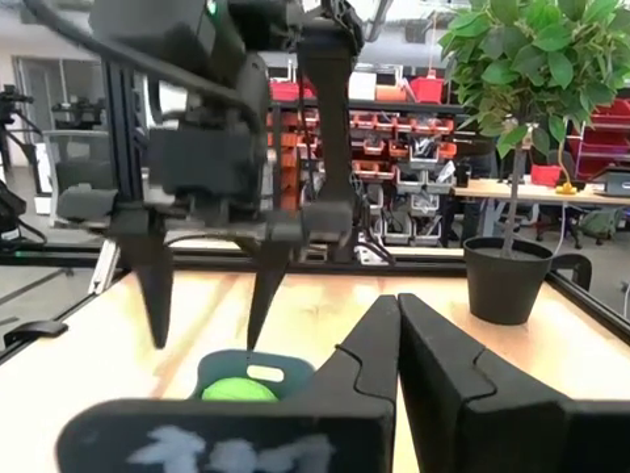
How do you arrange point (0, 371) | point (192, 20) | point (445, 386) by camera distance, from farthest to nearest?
point (0, 371) → point (192, 20) → point (445, 386)

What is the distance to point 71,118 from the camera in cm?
364.0

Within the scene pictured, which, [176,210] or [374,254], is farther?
[374,254]

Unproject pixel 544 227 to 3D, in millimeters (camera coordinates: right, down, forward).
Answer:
(1952, -73, 3451)

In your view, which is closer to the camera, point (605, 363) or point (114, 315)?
point (605, 363)

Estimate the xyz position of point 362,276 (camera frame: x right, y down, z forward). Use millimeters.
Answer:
(83, 68, 723)

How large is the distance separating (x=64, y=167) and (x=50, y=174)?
19.7cm

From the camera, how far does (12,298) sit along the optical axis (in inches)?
99.90

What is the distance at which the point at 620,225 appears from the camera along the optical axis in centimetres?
372.9

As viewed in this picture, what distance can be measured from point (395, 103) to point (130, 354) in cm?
199.6

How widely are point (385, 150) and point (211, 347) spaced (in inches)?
76.23

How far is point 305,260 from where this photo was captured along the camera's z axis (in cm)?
75.1

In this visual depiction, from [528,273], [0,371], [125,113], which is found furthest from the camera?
[125,113]

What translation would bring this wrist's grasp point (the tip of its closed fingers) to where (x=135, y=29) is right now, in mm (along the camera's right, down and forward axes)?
(-111, -124, 117)

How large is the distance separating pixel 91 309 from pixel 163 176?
43.4 centimetres

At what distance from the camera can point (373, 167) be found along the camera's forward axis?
2297 millimetres

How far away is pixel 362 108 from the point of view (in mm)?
2230

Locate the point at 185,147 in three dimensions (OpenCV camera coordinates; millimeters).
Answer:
(-68, -47, 234)

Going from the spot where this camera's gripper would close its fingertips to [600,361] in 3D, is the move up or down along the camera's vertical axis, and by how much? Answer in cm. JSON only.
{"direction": "down", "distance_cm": 12.5}

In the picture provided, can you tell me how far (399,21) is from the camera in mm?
4471

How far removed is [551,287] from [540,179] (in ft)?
7.240

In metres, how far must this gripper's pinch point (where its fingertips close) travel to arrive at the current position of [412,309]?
0.016

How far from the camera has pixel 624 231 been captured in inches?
146.60

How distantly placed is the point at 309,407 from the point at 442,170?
7.634 feet

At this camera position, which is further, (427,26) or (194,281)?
(427,26)

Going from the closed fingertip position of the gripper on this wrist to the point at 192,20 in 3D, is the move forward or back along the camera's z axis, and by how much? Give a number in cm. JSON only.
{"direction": "forward", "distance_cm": 11.8}

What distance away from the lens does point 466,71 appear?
476 millimetres
